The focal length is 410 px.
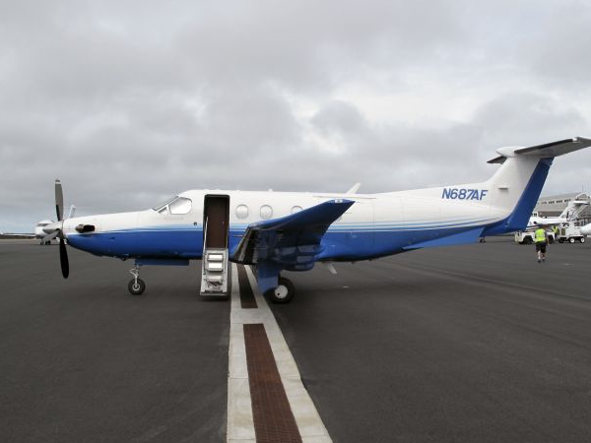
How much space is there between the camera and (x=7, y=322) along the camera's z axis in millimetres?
7070

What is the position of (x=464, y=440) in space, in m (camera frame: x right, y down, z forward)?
(1.23, 1.60, 3.00)

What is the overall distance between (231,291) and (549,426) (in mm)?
8653

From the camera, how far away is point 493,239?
5734cm

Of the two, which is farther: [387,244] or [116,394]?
[387,244]

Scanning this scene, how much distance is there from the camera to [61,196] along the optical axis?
10.4 meters

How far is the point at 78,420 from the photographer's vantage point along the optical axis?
333 centimetres

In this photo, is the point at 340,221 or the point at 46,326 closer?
the point at 46,326

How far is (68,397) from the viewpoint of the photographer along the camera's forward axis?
3.84 metres

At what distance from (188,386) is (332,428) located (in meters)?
1.64

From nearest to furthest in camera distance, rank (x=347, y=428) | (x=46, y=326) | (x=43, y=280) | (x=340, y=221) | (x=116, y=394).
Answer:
(x=347, y=428) → (x=116, y=394) → (x=46, y=326) → (x=340, y=221) → (x=43, y=280)

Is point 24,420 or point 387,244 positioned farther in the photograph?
point 387,244

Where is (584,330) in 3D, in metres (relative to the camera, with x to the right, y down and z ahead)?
(4.62, 1.74, 6.56)

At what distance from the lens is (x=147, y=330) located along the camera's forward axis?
21.5 ft

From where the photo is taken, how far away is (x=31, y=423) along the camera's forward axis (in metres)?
3.28

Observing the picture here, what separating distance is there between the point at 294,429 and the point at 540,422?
198 cm

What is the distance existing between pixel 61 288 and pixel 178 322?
5.88 metres

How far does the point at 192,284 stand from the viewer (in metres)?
12.3

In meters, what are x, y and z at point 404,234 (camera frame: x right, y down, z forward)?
(2.97, 0.37, 11.21)

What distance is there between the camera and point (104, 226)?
1033 cm

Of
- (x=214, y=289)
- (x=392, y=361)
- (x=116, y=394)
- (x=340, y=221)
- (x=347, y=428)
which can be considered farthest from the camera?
(x=340, y=221)

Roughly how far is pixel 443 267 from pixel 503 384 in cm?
1435

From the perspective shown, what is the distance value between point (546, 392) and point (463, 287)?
7866 millimetres
